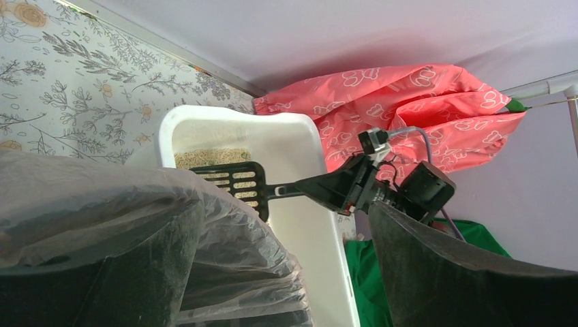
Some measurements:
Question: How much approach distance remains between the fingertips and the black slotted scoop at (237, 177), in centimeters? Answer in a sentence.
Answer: Moving straight along its axis, the tool tip reaches the level of the black slotted scoop at (237, 177) after 19.0 cm.

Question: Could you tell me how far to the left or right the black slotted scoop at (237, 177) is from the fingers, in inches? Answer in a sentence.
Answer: The horizontal offset in the image from the tool tip to the black slotted scoop at (237, 177) is 3.1 in left.

